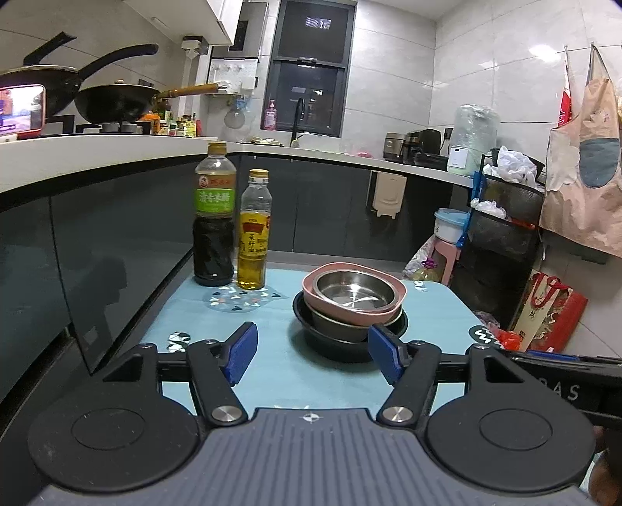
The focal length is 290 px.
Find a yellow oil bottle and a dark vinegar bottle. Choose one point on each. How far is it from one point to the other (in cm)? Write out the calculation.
Yellow oil bottle: pixel (254, 233), depth ≈ 49.4 cm
Dark vinegar bottle: pixel (213, 221), depth ≈ 48.2 cm
Difference in the image plane ≈ 7.4 cm
Depth difference = 49.4 - 48.2 = 1.2 cm
Straight-line distance = sqrt(difference in the image plane^2 + depth difference^2) = sqrt(7.4^2 + 1.2^2) = 7.5 cm
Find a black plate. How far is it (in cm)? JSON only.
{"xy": [307, 324], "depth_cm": 36.8}
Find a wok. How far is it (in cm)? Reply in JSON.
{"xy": [116, 102], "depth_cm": 63.4}
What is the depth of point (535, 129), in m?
0.99
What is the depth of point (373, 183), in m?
1.72
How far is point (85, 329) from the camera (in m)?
0.35
